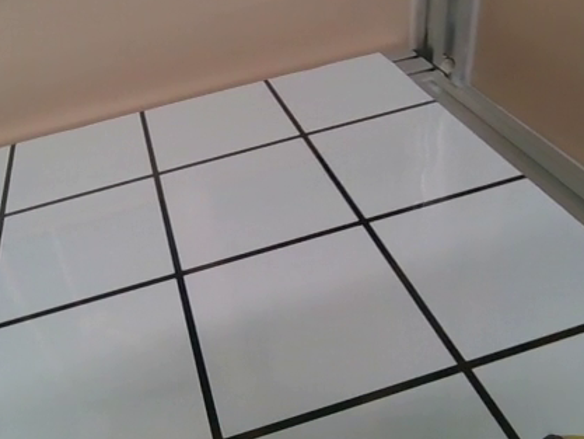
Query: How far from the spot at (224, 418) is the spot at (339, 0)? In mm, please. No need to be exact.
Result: 368
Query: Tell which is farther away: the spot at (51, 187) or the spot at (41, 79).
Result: spot at (41, 79)
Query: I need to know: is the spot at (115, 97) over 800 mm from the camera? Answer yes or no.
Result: No.
